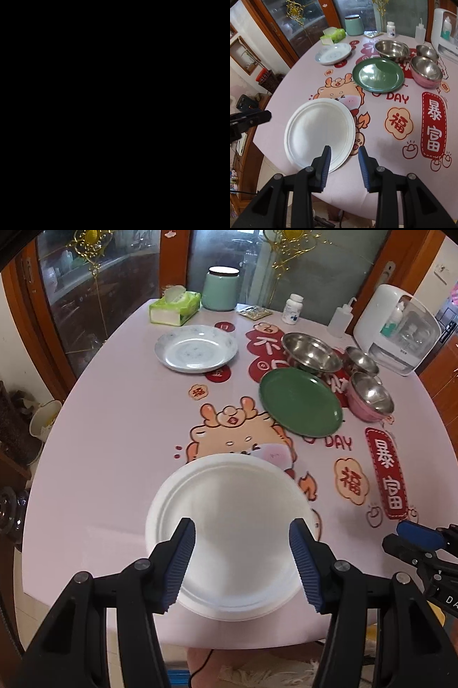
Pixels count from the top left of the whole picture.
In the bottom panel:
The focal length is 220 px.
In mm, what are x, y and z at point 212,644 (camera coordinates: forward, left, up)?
(205, 26, -239)

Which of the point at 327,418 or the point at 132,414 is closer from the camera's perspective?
the point at 132,414

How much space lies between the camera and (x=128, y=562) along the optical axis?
9.52 inches

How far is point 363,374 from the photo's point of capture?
395 mm

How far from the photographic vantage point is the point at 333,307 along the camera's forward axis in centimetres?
58.7

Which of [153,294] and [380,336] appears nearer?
[380,336]

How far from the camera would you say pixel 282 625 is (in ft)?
0.737

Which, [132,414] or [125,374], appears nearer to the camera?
[132,414]

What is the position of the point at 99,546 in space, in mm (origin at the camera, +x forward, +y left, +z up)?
(243, 182, -119)

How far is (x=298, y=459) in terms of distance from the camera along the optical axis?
0.345 meters

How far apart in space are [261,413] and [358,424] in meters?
0.226

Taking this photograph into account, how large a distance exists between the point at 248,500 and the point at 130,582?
24.1cm

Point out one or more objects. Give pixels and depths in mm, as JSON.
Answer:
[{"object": "blue-patterned white plate", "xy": [196, 349], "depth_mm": 435}, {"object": "pink printed desk", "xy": [117, 427], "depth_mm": 329}, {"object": "green tissue pack", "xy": [175, 308], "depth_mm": 441}, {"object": "white appliance", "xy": [396, 332], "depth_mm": 456}, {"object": "mint canister", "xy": [221, 289], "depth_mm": 481}, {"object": "white pill bottle", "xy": [293, 309], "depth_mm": 519}]

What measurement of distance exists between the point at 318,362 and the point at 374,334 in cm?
27.8

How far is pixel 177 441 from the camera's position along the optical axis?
33.0 centimetres

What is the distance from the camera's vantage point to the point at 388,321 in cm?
43.1

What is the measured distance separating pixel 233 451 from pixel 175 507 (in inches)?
4.84

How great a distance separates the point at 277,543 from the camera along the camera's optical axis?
27.7 centimetres
